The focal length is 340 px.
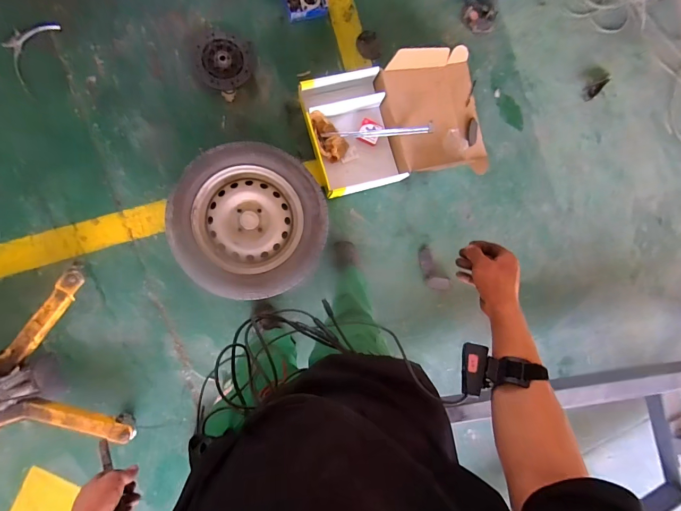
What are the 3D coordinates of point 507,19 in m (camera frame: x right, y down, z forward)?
(0.736, -1.040, 1.492)

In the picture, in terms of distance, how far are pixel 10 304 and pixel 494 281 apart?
1.506m

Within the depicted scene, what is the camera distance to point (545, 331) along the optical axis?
5.163 ft

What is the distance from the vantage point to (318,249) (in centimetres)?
121.0

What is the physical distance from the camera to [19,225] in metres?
1.198

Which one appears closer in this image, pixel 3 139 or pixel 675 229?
pixel 3 139

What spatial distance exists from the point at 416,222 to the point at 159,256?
1.024 m

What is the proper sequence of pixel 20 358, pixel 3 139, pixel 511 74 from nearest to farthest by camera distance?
pixel 20 358 < pixel 3 139 < pixel 511 74

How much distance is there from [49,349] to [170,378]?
0.406 meters

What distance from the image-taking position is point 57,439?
3.914 feet

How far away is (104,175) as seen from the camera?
1.251m

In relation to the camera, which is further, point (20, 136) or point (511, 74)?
point (511, 74)

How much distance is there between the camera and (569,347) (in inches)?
62.64

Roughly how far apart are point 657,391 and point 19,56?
8.825 ft

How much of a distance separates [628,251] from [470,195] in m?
0.851

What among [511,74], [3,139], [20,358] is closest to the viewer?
[20,358]

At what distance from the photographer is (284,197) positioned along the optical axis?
48.17 inches

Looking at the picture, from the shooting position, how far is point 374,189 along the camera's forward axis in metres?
1.394

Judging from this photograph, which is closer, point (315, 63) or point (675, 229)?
point (315, 63)

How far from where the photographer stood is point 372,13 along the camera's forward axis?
140.2 cm

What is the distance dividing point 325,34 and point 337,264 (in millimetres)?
936

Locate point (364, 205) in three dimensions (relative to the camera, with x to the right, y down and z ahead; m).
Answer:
(0.099, -0.206, 1.390)

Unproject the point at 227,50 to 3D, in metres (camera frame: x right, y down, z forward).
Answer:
(-0.432, -0.786, 1.296)
